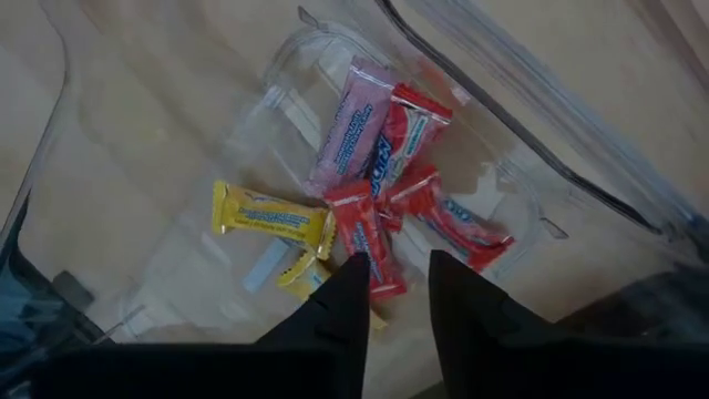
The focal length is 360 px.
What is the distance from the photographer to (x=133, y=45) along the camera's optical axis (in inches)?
6.78

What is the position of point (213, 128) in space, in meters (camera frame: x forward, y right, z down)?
(0.177, -0.071, -0.036)

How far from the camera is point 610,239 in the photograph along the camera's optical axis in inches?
6.35

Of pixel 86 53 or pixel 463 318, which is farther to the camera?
pixel 86 53

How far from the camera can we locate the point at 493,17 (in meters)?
0.14

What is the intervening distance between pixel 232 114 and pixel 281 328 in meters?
0.14

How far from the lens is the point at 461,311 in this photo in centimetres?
7.6

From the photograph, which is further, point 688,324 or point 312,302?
point 688,324

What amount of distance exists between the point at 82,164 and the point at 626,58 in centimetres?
26.6

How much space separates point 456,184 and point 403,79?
2.05 inches

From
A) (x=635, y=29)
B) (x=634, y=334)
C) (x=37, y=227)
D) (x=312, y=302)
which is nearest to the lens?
(x=312, y=302)

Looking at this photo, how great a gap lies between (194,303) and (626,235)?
22.7 centimetres

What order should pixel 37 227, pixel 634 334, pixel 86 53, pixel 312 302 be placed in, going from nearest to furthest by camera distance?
pixel 312 302 → pixel 634 334 → pixel 86 53 → pixel 37 227

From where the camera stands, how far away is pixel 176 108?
0.18m

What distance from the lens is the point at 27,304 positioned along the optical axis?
0.23 m

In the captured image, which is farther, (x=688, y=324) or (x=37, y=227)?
(x=37, y=227)

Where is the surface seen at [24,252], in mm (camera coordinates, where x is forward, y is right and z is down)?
(225, -209, 32)

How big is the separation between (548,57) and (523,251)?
0.09 meters

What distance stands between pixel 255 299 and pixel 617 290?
0.601 feet

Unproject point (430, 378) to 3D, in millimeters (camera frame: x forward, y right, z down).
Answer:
(196, 41, 97)

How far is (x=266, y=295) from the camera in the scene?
200 mm

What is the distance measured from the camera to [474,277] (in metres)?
0.08

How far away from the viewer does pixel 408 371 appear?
198mm
